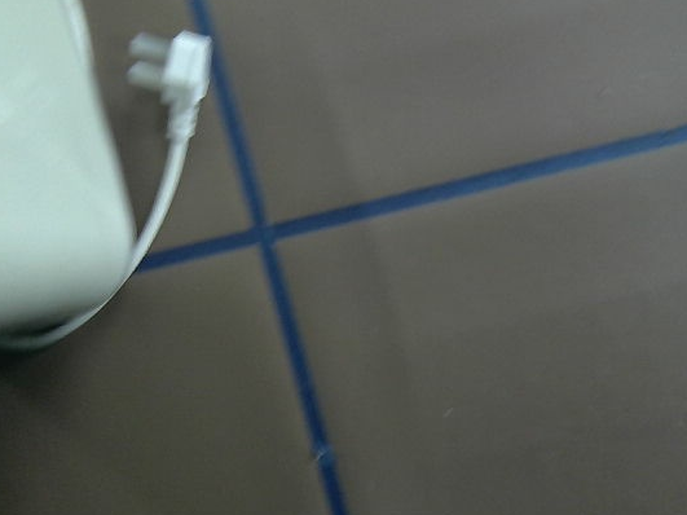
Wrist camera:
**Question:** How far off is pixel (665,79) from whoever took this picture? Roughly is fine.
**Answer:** 329 mm

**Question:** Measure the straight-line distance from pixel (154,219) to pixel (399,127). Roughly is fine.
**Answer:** 147 mm

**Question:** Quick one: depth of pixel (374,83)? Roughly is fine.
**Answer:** 341 mm

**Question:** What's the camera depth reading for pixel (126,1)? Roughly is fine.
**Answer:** 351 mm

